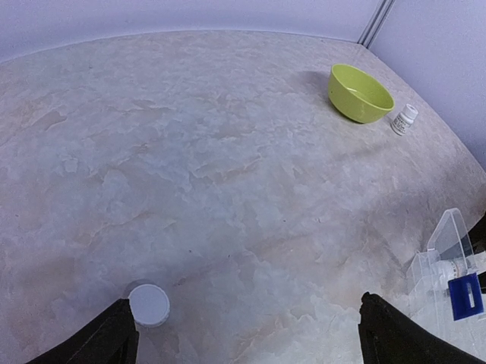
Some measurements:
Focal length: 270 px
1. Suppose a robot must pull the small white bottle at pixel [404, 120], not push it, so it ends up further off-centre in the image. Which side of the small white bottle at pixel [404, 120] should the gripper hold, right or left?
right
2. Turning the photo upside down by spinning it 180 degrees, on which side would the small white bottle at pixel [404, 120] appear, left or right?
left
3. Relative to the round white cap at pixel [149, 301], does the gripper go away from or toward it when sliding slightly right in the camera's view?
away from
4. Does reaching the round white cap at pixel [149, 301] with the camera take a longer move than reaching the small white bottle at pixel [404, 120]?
no
